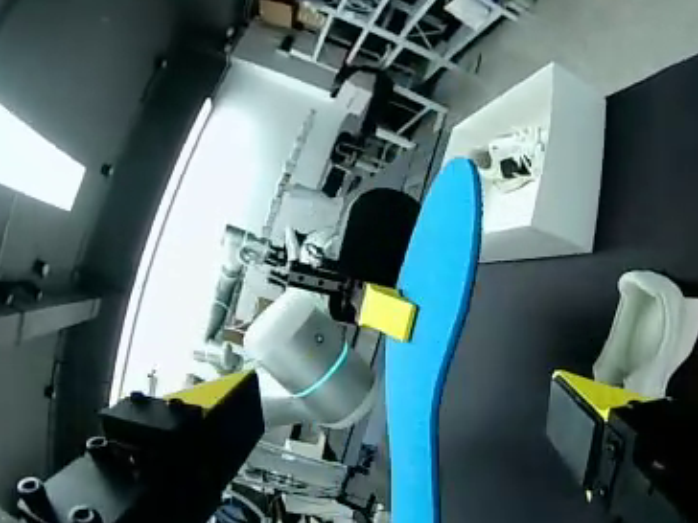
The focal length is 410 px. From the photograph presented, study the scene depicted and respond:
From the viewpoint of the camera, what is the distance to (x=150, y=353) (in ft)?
14.921

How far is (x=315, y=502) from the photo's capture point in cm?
221.9

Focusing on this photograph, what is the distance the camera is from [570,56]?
191.6cm

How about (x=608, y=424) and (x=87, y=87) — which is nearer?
(x=608, y=424)

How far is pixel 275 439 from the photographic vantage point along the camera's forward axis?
4.463 meters

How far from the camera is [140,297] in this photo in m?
4.483

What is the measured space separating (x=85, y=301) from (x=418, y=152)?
162.05 inches

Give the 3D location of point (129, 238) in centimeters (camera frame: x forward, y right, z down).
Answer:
(446.5, -273.8, -23.3)

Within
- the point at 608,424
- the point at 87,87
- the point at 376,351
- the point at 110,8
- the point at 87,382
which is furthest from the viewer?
the point at 87,382

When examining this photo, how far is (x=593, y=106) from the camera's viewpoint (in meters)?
0.574

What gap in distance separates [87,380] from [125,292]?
1.335 metres

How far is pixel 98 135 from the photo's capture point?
3.635 m

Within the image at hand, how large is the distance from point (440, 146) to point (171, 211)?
162.68 inches

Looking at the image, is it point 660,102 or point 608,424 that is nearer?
point 608,424

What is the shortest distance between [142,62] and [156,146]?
3.554ft

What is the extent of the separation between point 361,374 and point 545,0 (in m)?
3.185

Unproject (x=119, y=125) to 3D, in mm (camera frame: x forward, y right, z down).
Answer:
(4041, -2784, -1525)

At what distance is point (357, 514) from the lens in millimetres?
1902

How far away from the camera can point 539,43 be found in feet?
7.572

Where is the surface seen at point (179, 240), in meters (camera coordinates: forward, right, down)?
(4.680, -2.111, -0.228)

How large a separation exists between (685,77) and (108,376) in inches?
222.69

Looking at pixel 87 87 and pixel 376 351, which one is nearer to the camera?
pixel 376 351

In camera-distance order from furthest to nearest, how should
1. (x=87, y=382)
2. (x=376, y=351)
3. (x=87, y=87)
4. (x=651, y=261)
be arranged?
(x=87, y=382), (x=87, y=87), (x=376, y=351), (x=651, y=261)
